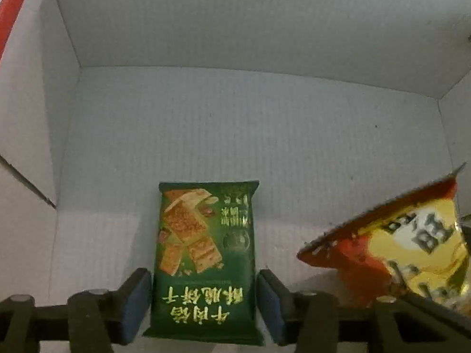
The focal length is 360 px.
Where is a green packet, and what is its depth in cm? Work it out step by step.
Location: (203, 297)
Edges: (155, 263), (254, 263)
Apparent size = 254 - 155 = 99 px
Actual size ≈ 4.4 cm
Depth = focal length × actual size / apparent size = 360 × 4.4 / 99 = 16.0 cm
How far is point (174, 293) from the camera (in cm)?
15.0
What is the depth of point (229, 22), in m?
0.18
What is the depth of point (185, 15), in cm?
17.6
